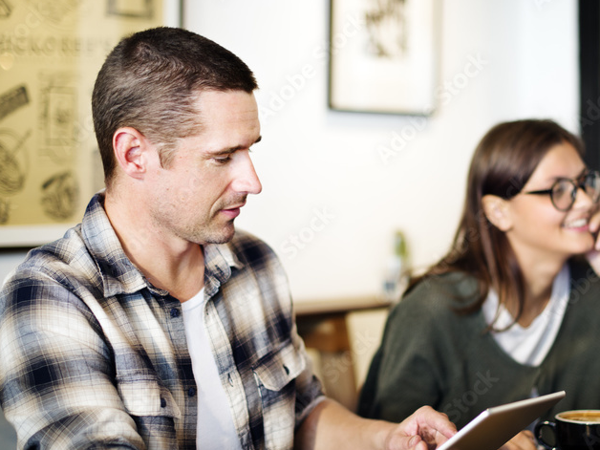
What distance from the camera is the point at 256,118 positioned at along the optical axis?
150 cm

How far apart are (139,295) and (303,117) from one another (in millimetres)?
1880

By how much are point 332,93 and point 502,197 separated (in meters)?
1.27

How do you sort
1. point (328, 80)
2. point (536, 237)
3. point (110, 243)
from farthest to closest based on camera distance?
point (328, 80)
point (536, 237)
point (110, 243)

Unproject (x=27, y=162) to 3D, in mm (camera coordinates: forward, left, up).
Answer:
(2383, 757, 171)

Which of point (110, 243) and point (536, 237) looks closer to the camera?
point (110, 243)

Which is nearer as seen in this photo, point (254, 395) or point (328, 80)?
point (254, 395)

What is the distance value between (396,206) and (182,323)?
84.8 inches

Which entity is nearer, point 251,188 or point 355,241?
point 251,188

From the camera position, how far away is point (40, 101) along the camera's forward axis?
2.40m

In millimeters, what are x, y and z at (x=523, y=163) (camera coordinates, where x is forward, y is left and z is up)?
(2115, -578, 159)

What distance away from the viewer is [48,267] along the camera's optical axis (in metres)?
1.31

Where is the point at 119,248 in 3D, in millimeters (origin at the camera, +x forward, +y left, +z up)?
(1407, 299, -41)

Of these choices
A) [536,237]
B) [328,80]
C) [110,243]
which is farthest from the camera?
[328,80]

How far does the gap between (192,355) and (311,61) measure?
195 centimetres

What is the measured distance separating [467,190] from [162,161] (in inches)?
41.0

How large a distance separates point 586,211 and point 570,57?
6.56 feet

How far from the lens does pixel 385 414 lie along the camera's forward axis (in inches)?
72.6

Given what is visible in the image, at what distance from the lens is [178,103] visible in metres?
1.42

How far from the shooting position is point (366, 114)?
3.40 metres

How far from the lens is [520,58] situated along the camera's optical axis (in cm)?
405

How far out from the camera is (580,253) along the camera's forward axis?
2.17 metres

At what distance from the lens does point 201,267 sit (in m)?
1.56
